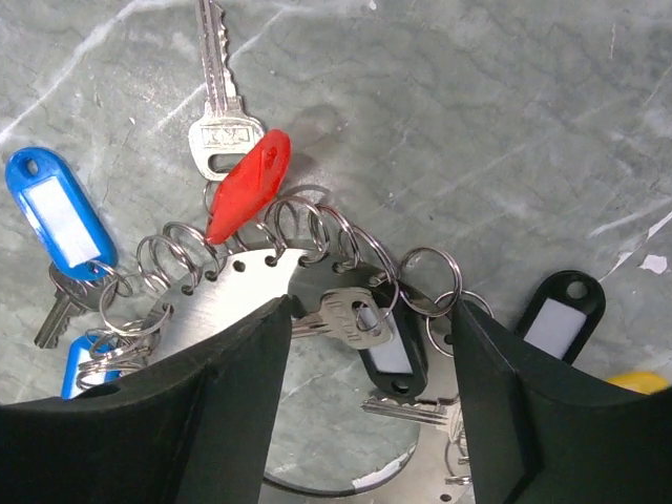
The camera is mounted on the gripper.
**Question:** fingertips to the blue tag at pixel (x=42, y=184), forward component along the tool axis only? Reply in plain English.
**Answer:** 33 mm from the fingertips.

**Question:** How far do the fingertips need to slide left or right to match up with the blue tag at pixel (x=42, y=184)? Reply in plain English.
**Answer:** Looks like 112 mm to the left.

